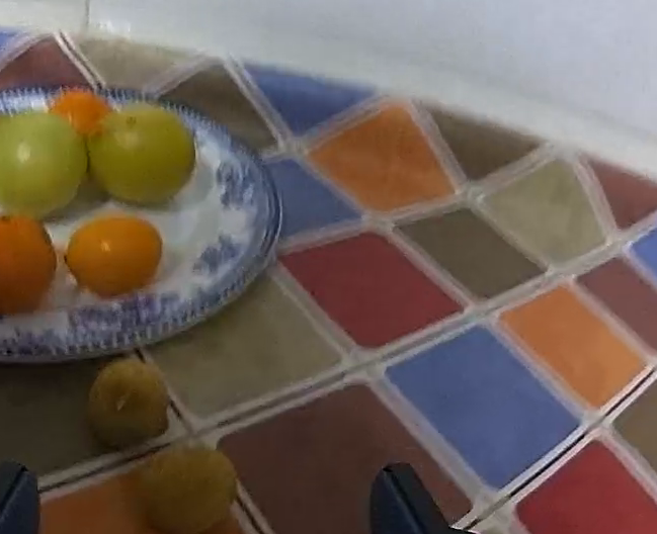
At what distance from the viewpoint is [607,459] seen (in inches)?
9.31

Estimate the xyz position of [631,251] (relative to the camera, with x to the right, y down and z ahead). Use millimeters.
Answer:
(200, -12, 376)

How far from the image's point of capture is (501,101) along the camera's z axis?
14.94 inches

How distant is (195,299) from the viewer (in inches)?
9.15

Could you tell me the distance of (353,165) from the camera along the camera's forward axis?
361 millimetres

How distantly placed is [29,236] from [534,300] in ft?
0.780

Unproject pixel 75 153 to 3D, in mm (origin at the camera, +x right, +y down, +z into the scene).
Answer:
(-107, -50, 249)

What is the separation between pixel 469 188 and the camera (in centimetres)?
37.0

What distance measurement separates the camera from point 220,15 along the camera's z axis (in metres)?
0.361

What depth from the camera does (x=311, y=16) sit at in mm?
360

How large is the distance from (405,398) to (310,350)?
0.042 m

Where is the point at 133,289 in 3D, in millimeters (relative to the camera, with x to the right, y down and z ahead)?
(-75, 9, 232)

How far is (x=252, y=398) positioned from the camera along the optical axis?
0.712ft

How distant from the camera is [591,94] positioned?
0.379m

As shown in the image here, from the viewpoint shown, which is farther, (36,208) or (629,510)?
(36,208)

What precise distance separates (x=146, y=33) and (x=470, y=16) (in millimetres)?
199

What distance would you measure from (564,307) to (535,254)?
0.045 m

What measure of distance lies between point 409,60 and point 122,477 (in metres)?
0.300

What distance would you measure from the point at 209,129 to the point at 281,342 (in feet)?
0.488

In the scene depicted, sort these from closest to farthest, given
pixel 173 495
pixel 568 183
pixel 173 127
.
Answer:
1. pixel 173 495
2. pixel 173 127
3. pixel 568 183

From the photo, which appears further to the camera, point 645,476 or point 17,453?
point 645,476

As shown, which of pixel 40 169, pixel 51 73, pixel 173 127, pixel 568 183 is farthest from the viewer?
pixel 568 183

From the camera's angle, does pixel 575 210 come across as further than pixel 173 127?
Yes
